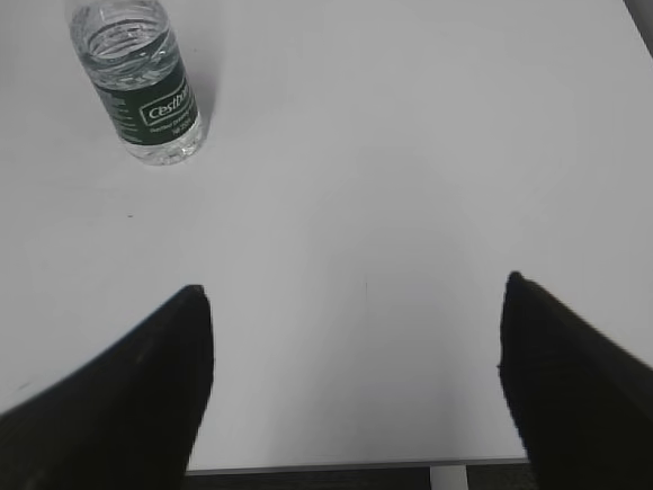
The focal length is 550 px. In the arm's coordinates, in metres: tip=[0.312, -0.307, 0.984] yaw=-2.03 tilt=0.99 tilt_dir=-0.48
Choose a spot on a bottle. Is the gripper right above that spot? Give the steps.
Bottle: at (121, 33)
Where the gripper would land: (344, 458)
Error right in the picture ≈ -0.131 m
Error up in the picture ≈ 0.217 m
Picture right, in the arm's axes = (cos(yaw), sin(yaw)) = (cos(-2.03), sin(-2.03)) = (-0.443, -0.896)
Picture up, in the arm's axes = (-sin(yaw), cos(yaw)) = (0.896, -0.443)
Move = error right · picture right + error up · picture up = -0.131 · (-0.443, -0.896) + 0.217 · (0.896, -0.443) = (0.252, 0.021) m
New position = tip + move = (0.312, -0.307) + (0.252, 0.021) = (0.564, -0.286) m
Length of the move = √(0.252² + 0.021²) = 0.253 m
Lined up (within 0.02 m)? 0.253 ≥ 0.02, so no
